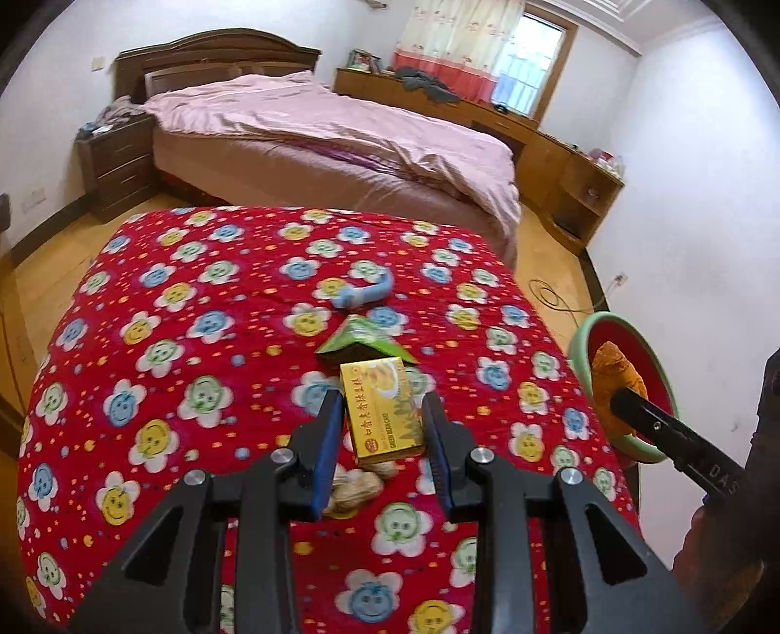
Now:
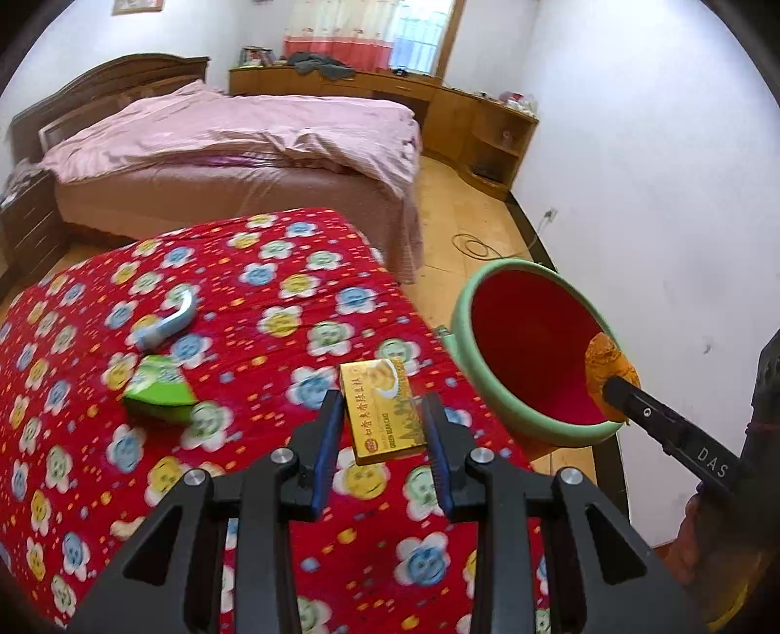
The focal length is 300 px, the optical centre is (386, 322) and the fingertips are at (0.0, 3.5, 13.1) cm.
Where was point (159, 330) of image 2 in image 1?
[363, 295]
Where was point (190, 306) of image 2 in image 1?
[390, 282]
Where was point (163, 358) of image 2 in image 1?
[368, 320]
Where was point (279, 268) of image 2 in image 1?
[452, 273]
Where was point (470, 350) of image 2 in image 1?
[586, 374]
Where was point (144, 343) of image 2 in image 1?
[345, 301]
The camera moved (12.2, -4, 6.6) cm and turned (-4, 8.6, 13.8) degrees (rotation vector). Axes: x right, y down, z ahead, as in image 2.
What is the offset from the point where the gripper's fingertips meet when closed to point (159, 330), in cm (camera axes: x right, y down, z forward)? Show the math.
In image 1: (363, 295)
Lens distortion: too large to triangulate
Estimated depth ≈ 19.9 cm
Right of the camera ≈ -19.1 cm
Down from the camera ≈ 0.7 cm
Offset = (right, down, depth) - fingertips = (-19.1, 0.7, 19.9) - (0.0, 3.5, 13.1) = (-19.1, -2.8, 6.8) cm
Would closing now pinch that exact spot? no
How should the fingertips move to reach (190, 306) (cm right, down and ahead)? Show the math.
In image 1: (390, 282)
Lens distortion: too large to triangulate
Estimated depth ≈ 22.6 cm
Right of the camera ≈ -17.4 cm
Down from the camera ≈ -1.5 cm
Offset = (right, down, depth) - fingertips = (-17.4, -1.5, 22.6) - (0.0, 3.5, 13.1) = (-17.4, -5.0, 9.5) cm
Would closing now pinch that exact spot? no
